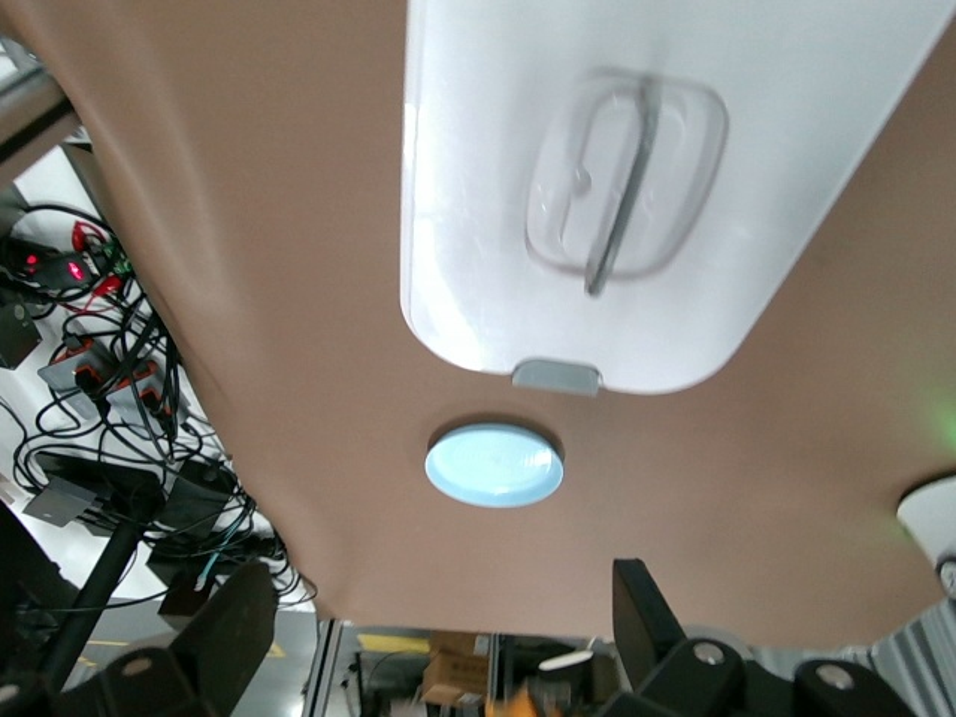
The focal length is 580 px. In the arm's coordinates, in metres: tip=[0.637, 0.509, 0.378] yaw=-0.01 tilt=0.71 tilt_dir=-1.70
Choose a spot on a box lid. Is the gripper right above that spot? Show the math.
Box lid: pixel (492, 179)
Where the gripper would land: (497, 169)
Gap right in the picture ≈ -0.003 m
Gap up in the picture ≈ -0.007 m
Picture right, in the arm's axes = (cos(yaw), sin(yaw)) = (cos(-0.01), sin(-0.01)) = (1.000, -0.010)
Picture up, in the arm's axes = (-sin(yaw), cos(yaw)) = (0.010, 1.000)
Move = gap right × picture right + gap up × picture up = -0.003 × (1.000, -0.010) + (-0.007) × (0.010, 1.000) = (-0.003, -0.007) m
Goal = tip + move = (0.637, 0.509) + (-0.003, -0.007) = (0.634, 0.502) m
Distance to move = √((-0.003)² + (-0.007)²) = 0.008 m
Lined up (within 0.02 m)? 0.008 < 0.02, so yes
